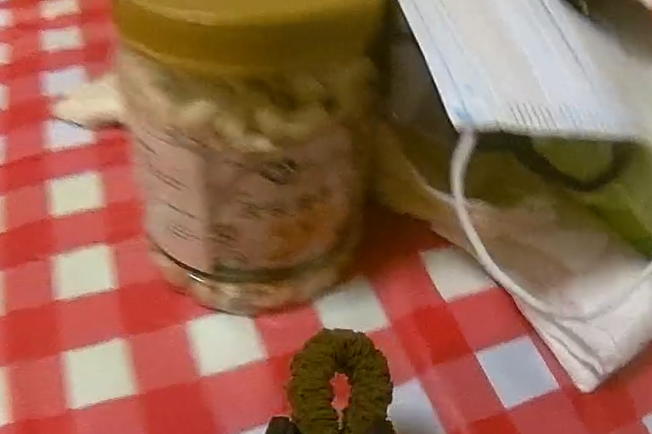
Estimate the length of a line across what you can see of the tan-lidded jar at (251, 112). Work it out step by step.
Physical size: about 8.5 cm
Endpoints: (130, 122), (373, 103)
Size in the image = sqrt((373 - 130)^2 + (122 - 103)^2) = 244 px
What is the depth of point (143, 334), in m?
0.256
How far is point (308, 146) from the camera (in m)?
0.207
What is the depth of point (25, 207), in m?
0.295
